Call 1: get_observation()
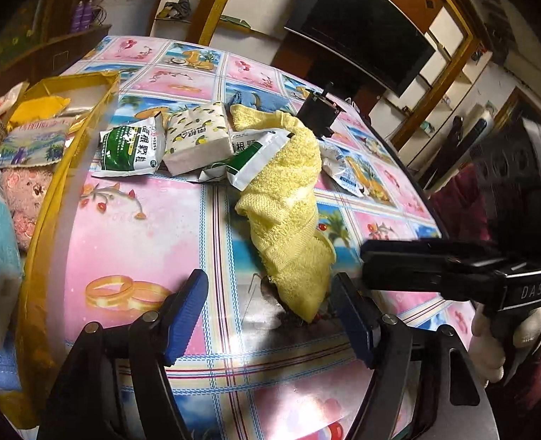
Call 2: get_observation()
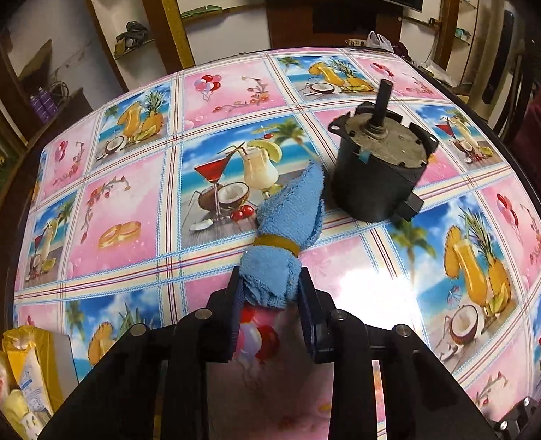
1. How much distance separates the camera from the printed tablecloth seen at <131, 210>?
Approximately 0.171m
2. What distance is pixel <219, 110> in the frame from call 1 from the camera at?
Approximately 0.163m
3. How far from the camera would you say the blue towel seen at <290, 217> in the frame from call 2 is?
Approximately 0.123m
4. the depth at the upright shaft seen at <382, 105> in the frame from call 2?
Approximately 0.098m
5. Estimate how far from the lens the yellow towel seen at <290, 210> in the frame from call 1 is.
Approximately 0.147m
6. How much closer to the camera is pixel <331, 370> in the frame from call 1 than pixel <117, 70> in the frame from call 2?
0.614m
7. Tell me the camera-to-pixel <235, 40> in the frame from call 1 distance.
Approximately 1.107m
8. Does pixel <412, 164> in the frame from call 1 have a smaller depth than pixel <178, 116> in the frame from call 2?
No
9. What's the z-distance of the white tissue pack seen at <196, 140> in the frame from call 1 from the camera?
Approximately 0.148m
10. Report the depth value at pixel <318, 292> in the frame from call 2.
Approximately 0.098m
